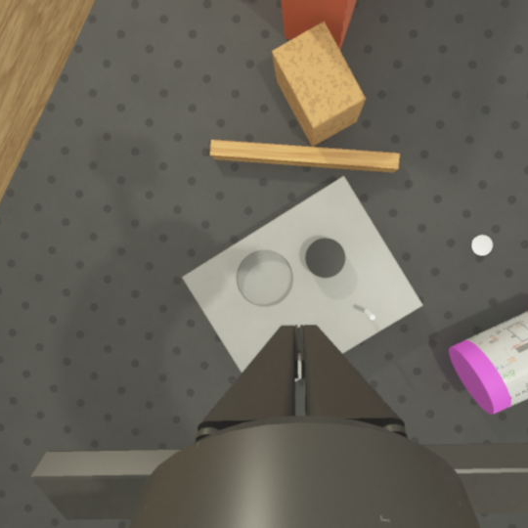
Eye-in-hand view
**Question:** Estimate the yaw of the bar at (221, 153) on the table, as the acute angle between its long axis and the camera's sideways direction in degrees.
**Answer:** 4 degrees

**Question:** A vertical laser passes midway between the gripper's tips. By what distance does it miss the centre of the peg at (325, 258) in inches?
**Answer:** 1.2 inches

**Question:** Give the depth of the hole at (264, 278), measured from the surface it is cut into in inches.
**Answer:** 0.3 inches

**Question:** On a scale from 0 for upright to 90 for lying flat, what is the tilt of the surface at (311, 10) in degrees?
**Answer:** 0 degrees

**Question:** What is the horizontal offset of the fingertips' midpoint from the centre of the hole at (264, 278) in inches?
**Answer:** 1.3 inches

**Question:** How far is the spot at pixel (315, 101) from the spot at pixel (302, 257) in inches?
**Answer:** 5.1 inches

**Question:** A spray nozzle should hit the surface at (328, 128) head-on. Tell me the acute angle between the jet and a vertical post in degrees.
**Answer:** 90 degrees

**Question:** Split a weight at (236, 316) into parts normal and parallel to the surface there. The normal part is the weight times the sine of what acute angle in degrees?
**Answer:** 90 degrees

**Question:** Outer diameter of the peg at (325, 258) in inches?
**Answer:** 1.3 inches

